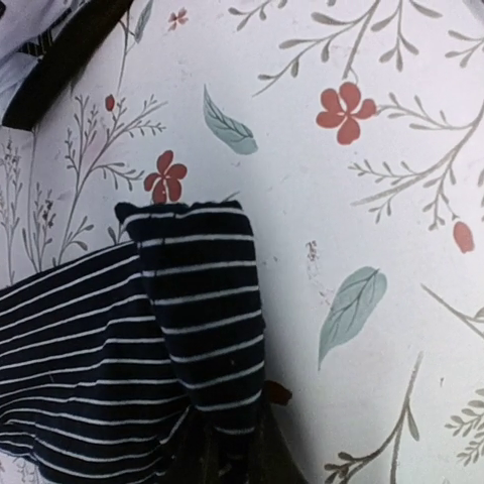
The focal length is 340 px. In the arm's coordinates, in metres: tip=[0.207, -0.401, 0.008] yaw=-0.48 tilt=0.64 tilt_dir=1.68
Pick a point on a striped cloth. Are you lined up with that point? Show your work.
Striped cloth: at (73, 370)
Going straight down, the gripper lands at: (234, 411)
Error right in the image ≈ -0.067 m
Error up in the image ≈ 0.002 m
Image right, in the arm's axes = (cos(yaw), sin(yaw)) = (cos(-0.48), sin(-0.48)) = (0.887, -0.462)
Image up, in the arm's axes = (-sin(yaw), cos(yaw)) = (0.462, 0.887)
Move = error right * image right + error up * image up = -0.067 * (0.887, -0.462) + 0.002 * (0.462, 0.887) = (-0.059, 0.033) m
New position = tip + move = (0.207, -0.401) + (-0.059, 0.033) = (0.148, -0.368) m
Distance to move = sqrt((-0.059)^2 + 0.033^2) = 0.068 m
Lined up (within 0.02 m)? 0.068 >= 0.02, so no
